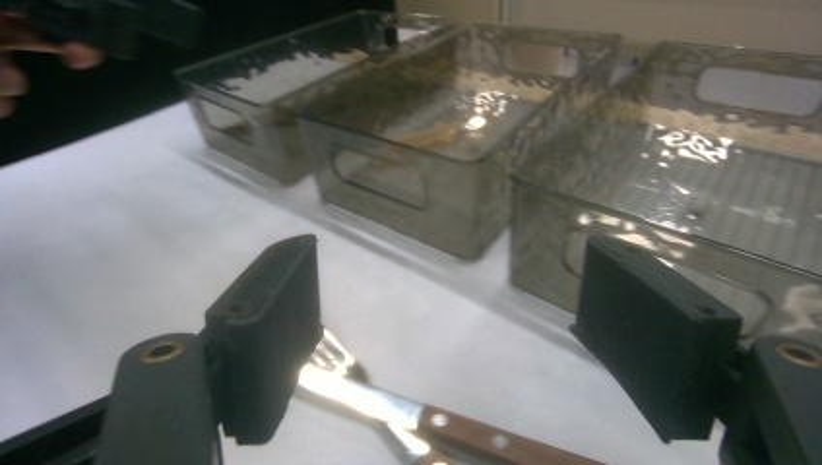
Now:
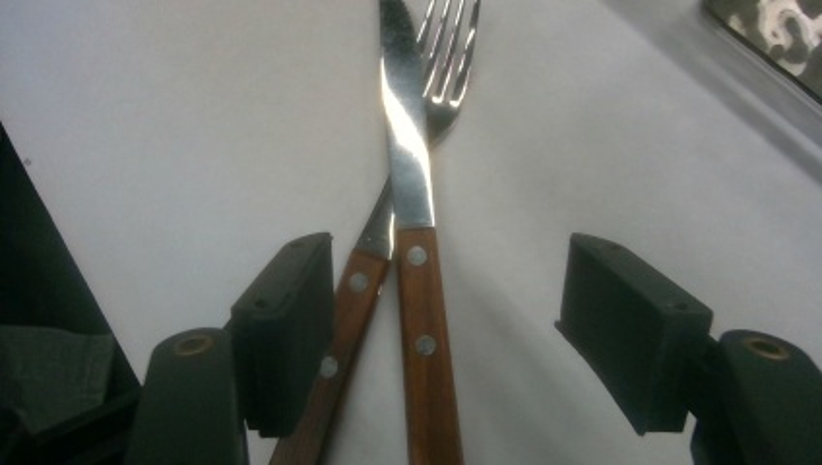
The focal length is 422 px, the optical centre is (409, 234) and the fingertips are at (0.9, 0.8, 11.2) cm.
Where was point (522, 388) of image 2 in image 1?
out of view
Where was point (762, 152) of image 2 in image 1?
[577, 363]
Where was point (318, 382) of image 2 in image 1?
out of view
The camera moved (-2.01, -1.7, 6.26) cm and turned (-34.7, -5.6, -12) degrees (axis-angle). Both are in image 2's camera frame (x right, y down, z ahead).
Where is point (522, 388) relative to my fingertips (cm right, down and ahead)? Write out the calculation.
In image 1: out of view, so can't triangulate
Depth by eye ≈ 13.0 cm
Right of the camera = (x - centre x) · depth / focal length = (522 - 409) · 13.0 / 422 = 3.5 cm
Down from the camera = (y - centre y) · depth / focal length = (388 - 234) · 13.0 / 422 = 4.7 cm
Offset = (right, down, depth) - fingertips = (3.5, 4.7, 13.0) - (0.9, 0.8, 11.2) = (2.6, 3.9, 1.8) cm
Between the fingers? no
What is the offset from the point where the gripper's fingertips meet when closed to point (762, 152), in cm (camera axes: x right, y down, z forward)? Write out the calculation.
In image 1: (577, 363)
Lens distortion: small
Corrected for the turn = (577, 363) rotated by (34.7, 5.6, 12) degrees = (619, 139)
Parallax in x = 619 - 762 = -143 px
Pixels from centre = 619 - 409 = 210 px
Depth = (focal length · move right - pixels from centre · move ahead) / parallax = (422 · (-2.01) - 210 · 6.26) / (-143) = (-848.22 - 1314.6) / (-143) = -2162.82 / (-143) = 15.1 cm
Right of the camera ≈ 12.8 cm
Down from the camera ≈ -3.0 cm
Offset = (right, down, depth) - fingertips = (12.8, -3.0, 15.1) - (0.9, 0.8, 11.2) = (11.9, -3.8, 3.9) cm
Between the fingers? no
